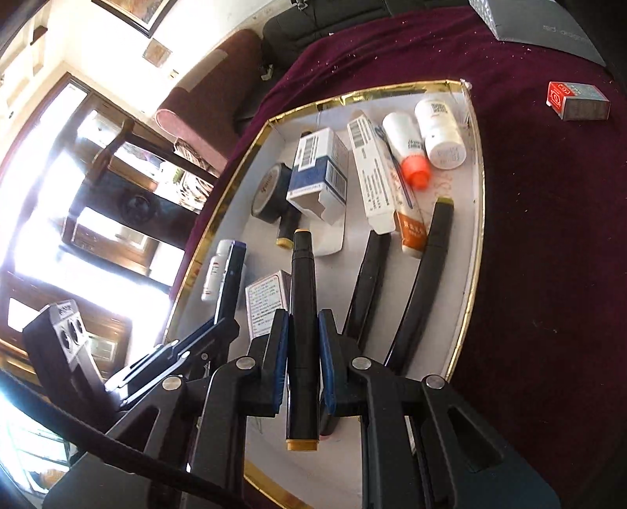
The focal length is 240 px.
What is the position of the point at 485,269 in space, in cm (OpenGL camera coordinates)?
(11.0, -0.7, -11.4)

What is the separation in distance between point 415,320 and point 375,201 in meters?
0.08

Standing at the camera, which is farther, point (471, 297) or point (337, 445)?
point (337, 445)

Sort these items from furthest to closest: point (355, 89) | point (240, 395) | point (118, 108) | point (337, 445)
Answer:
1. point (118, 108)
2. point (355, 89)
3. point (337, 445)
4. point (240, 395)

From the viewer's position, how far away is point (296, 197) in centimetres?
18.1

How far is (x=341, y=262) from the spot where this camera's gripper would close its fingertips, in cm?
6.3

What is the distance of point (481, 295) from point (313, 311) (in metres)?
0.10

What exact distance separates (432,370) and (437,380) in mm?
58

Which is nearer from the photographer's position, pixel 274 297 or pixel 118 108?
pixel 274 297

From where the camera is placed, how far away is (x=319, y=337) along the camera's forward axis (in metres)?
0.11

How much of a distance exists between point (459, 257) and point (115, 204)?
729 millimetres

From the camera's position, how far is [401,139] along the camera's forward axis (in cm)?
15.4

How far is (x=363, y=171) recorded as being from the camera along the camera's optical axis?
0.16 m

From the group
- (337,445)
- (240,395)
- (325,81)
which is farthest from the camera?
(325,81)

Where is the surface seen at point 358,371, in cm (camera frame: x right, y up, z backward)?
(1.9, -3.9, -7.4)

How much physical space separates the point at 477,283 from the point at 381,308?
64mm

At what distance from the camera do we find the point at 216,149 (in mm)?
1173

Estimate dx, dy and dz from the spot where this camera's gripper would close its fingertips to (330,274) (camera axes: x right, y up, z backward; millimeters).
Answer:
(21, 24, -47)

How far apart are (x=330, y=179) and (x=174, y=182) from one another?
2024 millimetres

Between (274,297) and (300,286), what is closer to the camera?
(300,286)

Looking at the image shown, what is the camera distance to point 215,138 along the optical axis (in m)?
1.14

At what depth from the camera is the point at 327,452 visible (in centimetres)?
12.0

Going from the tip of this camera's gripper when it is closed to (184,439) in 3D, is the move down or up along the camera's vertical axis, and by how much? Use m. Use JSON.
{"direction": "down", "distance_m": 0.018}

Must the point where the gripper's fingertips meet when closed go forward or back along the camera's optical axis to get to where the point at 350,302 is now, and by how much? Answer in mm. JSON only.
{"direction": "forward", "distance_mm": 20}

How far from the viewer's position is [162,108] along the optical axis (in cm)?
88.4

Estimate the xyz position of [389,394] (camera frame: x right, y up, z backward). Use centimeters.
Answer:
(2.7, -4.2, -6.2)

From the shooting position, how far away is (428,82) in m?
0.14
